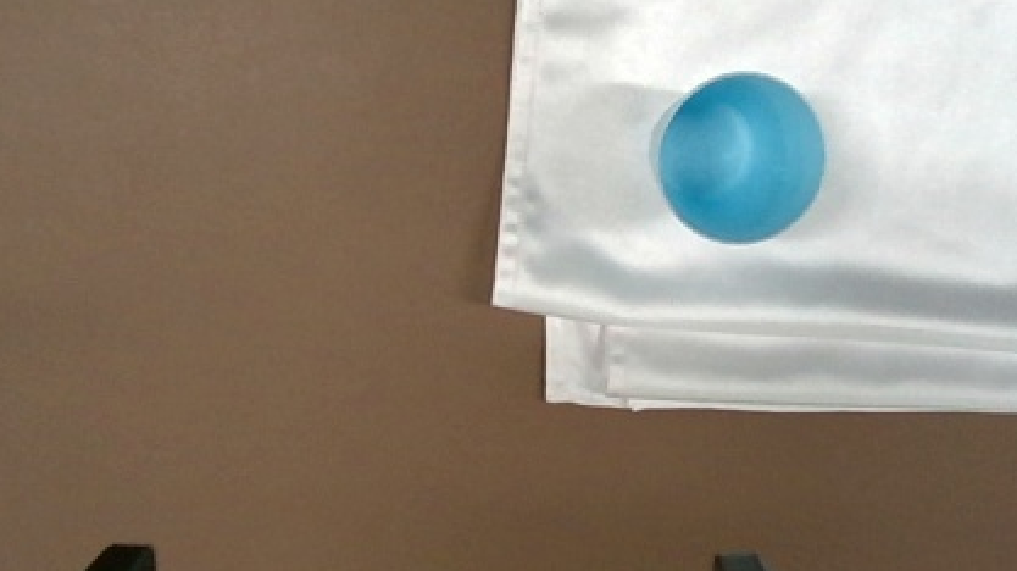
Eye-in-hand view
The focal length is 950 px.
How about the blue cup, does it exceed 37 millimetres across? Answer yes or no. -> yes
